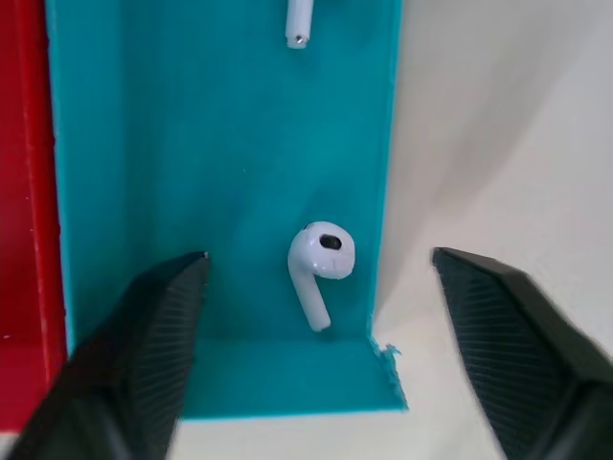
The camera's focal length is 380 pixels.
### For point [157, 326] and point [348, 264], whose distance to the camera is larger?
point [348, 264]

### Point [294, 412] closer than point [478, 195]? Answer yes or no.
yes

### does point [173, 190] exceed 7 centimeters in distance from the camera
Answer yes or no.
yes

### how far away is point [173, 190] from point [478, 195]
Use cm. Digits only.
10.0

